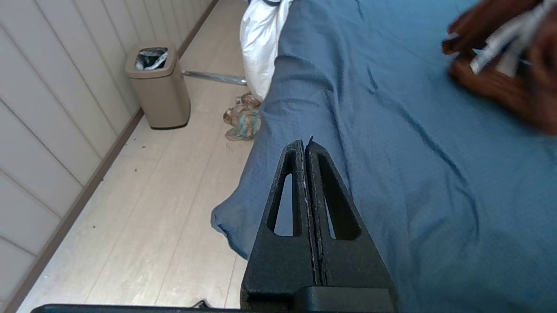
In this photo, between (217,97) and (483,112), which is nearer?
(483,112)

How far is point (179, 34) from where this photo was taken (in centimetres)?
146.1

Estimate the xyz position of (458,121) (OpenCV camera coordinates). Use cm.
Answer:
(29.0, -5.7, 45.9)

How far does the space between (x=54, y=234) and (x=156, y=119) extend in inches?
20.26

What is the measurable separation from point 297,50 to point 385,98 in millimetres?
203

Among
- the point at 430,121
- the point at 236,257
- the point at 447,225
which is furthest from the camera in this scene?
the point at 236,257

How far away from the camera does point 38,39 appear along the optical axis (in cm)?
74.1

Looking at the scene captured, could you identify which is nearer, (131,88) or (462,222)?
(462,222)

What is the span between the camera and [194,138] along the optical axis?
1.160 m

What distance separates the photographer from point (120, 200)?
0.971m

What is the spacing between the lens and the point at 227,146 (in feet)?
3.728

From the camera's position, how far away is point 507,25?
0.438 meters

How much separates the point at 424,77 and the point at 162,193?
867 mm

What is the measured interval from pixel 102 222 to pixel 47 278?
0.670 ft

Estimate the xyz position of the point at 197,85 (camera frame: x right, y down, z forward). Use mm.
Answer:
(-388, -337, 1363)

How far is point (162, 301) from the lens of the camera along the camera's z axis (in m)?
0.796

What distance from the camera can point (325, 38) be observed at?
1.912 ft

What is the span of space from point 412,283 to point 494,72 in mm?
369

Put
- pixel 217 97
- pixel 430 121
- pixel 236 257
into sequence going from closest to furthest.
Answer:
1. pixel 430 121
2. pixel 236 257
3. pixel 217 97

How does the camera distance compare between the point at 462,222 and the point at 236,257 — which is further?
the point at 236,257

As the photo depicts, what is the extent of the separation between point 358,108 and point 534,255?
30.0cm

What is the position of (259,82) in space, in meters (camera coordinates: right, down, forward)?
(-0.068, -0.261, 1.014)

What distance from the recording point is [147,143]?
1.133m
